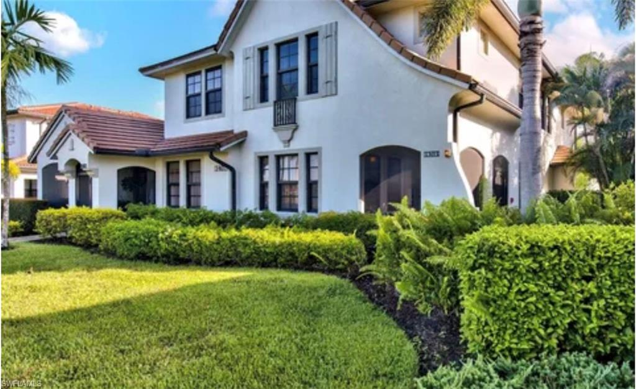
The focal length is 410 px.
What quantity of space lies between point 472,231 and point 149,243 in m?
7.69

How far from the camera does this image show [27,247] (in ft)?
41.0

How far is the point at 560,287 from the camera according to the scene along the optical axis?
3.72 meters

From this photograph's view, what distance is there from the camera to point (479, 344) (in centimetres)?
394

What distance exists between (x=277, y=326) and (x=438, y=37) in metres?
8.26

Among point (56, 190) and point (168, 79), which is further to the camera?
point (56, 190)

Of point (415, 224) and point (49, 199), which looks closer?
point (415, 224)

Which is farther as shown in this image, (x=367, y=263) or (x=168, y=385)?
(x=367, y=263)

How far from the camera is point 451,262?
452 centimetres

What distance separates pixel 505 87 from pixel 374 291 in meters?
11.2

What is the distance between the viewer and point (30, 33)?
36.7 ft

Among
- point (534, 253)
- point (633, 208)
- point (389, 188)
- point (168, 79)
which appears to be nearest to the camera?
point (534, 253)

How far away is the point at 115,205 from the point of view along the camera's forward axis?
16.9 m

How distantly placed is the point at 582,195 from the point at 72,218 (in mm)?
13722

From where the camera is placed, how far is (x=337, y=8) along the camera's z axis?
12.2 m

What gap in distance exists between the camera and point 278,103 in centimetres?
1362

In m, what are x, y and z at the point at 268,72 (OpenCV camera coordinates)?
(-1.68, -4.14, 14.04)

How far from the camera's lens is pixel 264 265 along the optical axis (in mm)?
9359

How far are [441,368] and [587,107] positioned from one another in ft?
65.6

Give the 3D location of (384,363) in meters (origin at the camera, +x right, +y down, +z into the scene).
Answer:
(0.66, 1.70, 4.15)

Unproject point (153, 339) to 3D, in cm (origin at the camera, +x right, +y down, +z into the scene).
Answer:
(-191, 168, 479)

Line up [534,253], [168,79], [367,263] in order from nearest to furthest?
1. [534,253]
2. [367,263]
3. [168,79]

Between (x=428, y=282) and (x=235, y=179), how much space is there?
10861 millimetres
